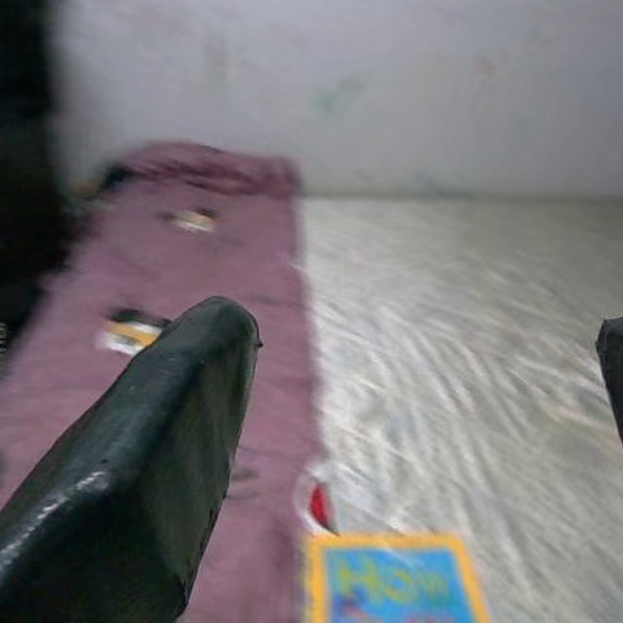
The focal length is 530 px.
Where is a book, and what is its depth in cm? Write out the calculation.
Pixel: (391, 582)
Edge pixels: (304, 575), (475, 575)
Span in pixels = 475 - 304 = 171 px
True span ~ 16.0 cm
Depth = focal length * true span / span in pixels = 530 * 16.0 / 171 = 49.6 cm
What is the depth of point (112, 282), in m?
0.912
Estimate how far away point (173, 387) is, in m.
0.068
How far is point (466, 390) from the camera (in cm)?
76.3
